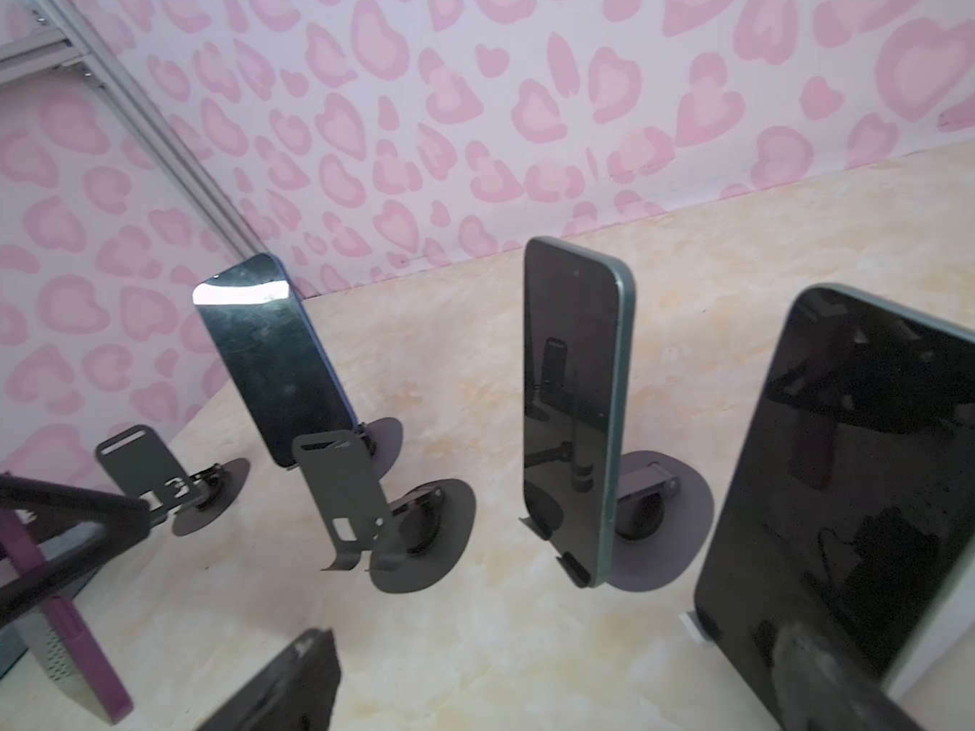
During a right-to-left gripper sweep in the camera's view, is the phone at (875, 483) reached before or after the gripper's present spot?
Before
Suppose the dark stand at (665, 536) moved straight down the image without any sideways drift. Would it end up in the right half of the frame?
Yes
If the centre marker had to be moved to sit on the phone at (875, 483), should the marker go right or left?
Right
Suppose the image is cut in two down the middle and only the right piece is saved. Is the part of the dark stand at (665, 536) in the saved piece?
Yes
